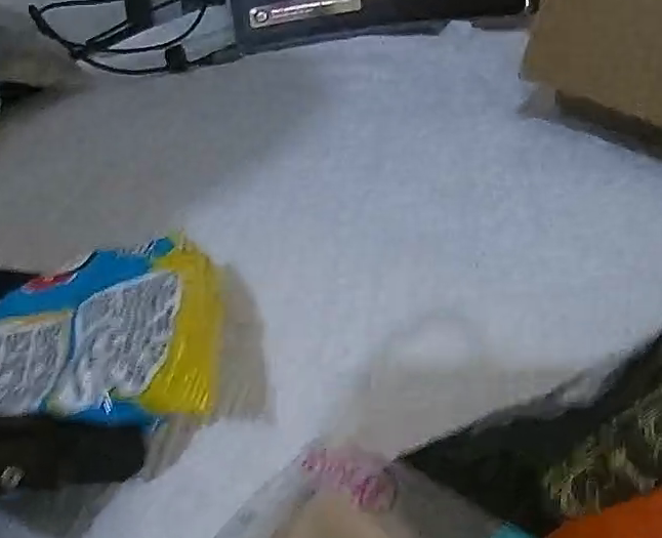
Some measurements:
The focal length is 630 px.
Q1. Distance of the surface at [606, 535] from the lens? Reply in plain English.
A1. The surface at [606, 535] has a depth from the camera of 12.3cm.

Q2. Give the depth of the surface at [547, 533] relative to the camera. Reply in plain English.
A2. From the lens, the surface at [547, 533] is about 12.8cm away.

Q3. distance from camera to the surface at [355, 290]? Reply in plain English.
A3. From where the picture was taken, the surface at [355, 290] is about 23.3cm away.

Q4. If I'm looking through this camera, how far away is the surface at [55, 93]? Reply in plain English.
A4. The distance from the camera to the surface at [55, 93] is 48.8cm.

